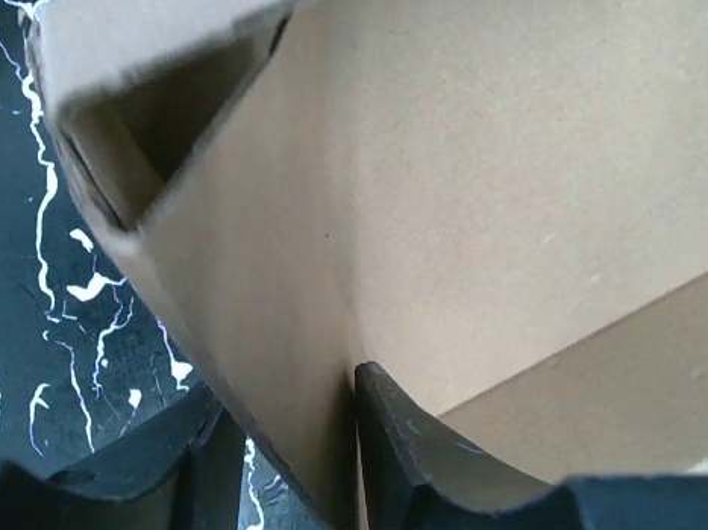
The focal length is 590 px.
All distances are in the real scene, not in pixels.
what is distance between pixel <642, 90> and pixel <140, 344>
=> Around 187 millimetres.
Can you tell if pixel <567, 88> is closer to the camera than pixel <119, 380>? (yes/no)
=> Yes.
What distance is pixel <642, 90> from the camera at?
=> Around 150 millimetres.
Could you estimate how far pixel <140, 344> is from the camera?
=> Around 227 millimetres.
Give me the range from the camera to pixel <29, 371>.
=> Around 223 millimetres.
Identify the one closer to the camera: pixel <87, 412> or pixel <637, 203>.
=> Pixel <637, 203>.
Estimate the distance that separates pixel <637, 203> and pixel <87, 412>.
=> Around 205 millimetres.
